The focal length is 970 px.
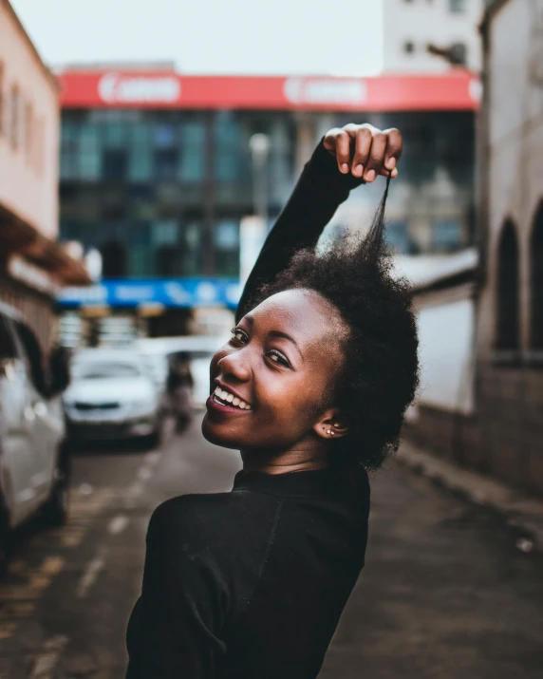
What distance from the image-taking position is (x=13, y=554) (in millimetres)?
7848

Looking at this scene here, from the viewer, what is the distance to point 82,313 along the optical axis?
43781 mm

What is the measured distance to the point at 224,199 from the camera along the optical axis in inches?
1784

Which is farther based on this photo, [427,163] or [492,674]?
[427,163]

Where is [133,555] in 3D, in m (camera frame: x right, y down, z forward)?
(-1.12, 1.74, 7.88)

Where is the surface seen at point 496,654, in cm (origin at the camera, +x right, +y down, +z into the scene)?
(120, 169, 521)

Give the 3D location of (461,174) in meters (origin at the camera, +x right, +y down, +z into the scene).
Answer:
(8.72, -7.57, 44.62)

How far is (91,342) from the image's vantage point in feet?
144

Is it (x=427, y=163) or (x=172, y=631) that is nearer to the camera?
(x=172, y=631)

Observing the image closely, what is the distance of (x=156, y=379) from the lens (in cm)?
1931

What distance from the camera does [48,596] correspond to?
6.43 m

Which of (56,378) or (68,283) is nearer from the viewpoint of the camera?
(56,378)

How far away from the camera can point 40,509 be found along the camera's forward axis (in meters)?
8.97

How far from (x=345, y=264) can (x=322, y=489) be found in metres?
0.40

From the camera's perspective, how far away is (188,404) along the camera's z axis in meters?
22.1

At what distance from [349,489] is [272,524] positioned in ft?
0.80

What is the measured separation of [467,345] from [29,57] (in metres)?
13.9

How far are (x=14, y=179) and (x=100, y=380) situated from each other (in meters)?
6.41

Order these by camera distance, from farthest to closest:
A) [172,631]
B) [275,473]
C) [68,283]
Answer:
[68,283] > [275,473] > [172,631]

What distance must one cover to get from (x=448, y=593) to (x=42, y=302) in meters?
21.7

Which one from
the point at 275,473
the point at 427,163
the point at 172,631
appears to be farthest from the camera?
the point at 427,163

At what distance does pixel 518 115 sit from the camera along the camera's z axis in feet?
40.4

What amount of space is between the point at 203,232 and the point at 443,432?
1198 inches
